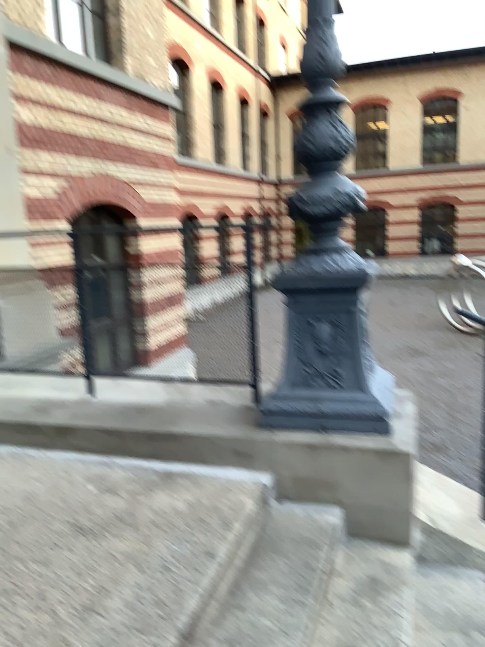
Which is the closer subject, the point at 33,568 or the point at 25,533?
the point at 33,568

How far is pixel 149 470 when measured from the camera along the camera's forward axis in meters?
2.56

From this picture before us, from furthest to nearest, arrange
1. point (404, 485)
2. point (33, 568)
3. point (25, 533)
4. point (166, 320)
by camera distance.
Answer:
point (166, 320) → point (404, 485) → point (25, 533) → point (33, 568)

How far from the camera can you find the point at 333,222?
2.53 meters

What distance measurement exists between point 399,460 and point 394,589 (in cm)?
51

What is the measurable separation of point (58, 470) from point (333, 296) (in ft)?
5.17

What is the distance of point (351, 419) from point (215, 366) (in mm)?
893

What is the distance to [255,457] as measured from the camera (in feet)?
8.41

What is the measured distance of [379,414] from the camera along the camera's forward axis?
2471mm

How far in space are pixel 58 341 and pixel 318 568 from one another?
2.08 metres

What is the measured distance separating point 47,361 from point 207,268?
1257mm

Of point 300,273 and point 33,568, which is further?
point 300,273

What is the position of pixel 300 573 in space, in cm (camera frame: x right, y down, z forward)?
(22, 96, 199)

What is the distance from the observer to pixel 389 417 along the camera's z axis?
8.14 feet

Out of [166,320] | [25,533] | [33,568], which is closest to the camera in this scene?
[33,568]

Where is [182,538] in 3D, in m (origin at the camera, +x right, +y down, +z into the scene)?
(-0.22, 0.83, 2.02)

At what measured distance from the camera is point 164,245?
2980mm

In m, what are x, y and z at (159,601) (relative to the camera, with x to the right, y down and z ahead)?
(-0.26, 0.90, 1.69)

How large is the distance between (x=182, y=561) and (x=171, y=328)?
1.45m

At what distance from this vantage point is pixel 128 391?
10.5 feet

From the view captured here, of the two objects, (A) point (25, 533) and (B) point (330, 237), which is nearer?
(A) point (25, 533)

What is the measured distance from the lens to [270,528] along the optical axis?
7.53 feet

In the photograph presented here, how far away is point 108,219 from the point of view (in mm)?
3070
